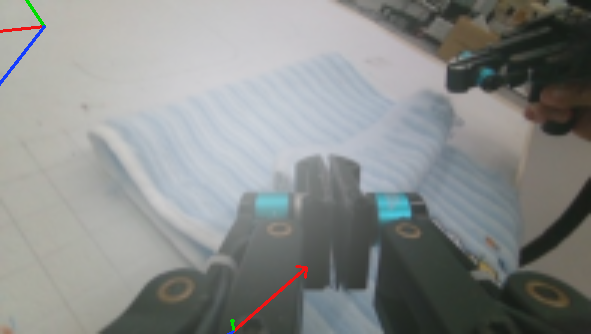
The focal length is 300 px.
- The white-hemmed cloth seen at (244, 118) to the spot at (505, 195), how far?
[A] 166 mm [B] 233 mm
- B
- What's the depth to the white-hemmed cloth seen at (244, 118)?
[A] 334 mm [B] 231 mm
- B
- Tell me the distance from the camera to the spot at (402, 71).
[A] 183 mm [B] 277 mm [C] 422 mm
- C
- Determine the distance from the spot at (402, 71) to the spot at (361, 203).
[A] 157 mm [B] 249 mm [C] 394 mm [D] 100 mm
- C
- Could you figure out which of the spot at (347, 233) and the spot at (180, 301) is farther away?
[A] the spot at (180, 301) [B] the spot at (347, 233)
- B
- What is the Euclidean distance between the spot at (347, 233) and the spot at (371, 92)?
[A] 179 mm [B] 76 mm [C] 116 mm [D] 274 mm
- D
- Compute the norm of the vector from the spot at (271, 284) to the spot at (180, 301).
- 16 mm.
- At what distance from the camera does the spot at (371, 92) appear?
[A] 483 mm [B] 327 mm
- B
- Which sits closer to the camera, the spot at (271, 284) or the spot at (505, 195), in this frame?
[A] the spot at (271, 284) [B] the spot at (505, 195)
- A
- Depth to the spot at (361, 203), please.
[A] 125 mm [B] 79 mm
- B
